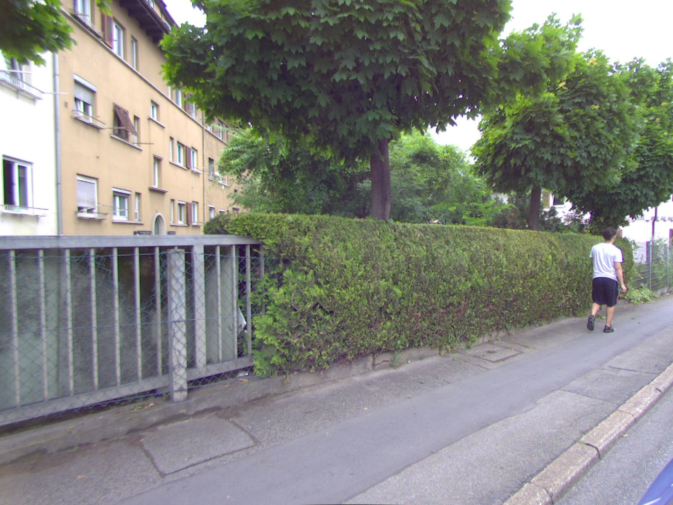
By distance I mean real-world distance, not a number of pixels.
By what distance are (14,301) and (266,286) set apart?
5.67ft

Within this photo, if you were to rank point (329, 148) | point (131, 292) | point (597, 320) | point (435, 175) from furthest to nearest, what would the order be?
point (435, 175) → point (597, 320) → point (329, 148) → point (131, 292)

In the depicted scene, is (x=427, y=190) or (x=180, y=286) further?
(x=427, y=190)

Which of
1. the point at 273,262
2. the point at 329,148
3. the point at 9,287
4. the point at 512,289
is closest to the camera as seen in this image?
the point at 9,287

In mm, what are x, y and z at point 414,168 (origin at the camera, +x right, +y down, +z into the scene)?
(2171, -2210, 11381)

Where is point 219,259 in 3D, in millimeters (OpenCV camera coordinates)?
(-958, 50, 3484)

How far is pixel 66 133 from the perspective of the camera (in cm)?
1266

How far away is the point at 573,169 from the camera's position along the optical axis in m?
7.00

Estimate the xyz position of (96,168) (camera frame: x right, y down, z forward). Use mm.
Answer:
(-7978, -2700, 14266)

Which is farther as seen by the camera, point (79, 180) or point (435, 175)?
point (79, 180)

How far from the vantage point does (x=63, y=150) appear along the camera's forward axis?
1252 centimetres

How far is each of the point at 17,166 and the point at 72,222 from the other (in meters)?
2.53

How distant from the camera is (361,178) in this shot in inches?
529

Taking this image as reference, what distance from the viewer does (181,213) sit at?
2266 cm

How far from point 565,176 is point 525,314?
274 cm

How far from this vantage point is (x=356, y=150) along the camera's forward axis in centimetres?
475

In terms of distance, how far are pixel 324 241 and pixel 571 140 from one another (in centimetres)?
505

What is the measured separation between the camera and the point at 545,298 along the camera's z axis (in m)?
6.92

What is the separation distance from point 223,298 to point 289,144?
2.33m

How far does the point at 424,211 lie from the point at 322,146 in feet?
27.1

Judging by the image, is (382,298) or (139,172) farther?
(139,172)

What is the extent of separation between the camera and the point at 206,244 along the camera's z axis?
3.52 m

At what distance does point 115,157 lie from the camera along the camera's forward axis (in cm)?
1554
